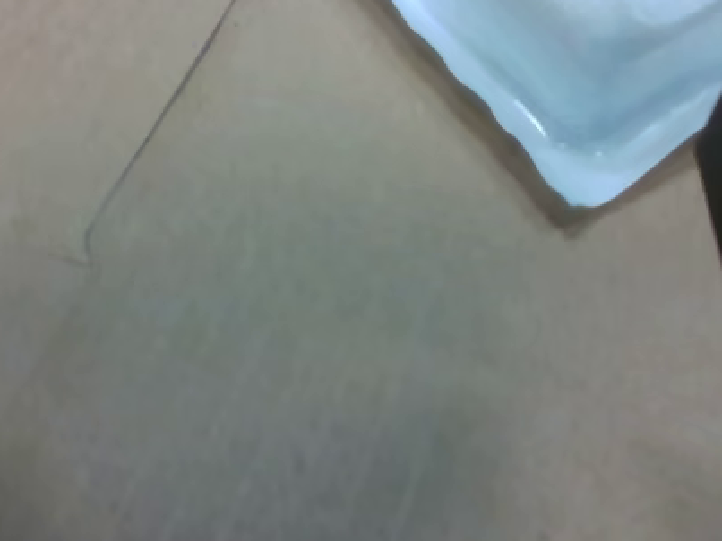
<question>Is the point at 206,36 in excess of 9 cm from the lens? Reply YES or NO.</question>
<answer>YES</answer>
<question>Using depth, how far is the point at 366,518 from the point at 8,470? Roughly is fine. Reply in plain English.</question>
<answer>Roughly 5 cm in a straight line.</answer>
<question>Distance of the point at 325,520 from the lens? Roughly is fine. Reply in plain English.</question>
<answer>Somewhere near 14 cm.</answer>
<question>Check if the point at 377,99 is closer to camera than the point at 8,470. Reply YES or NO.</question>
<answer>NO</answer>
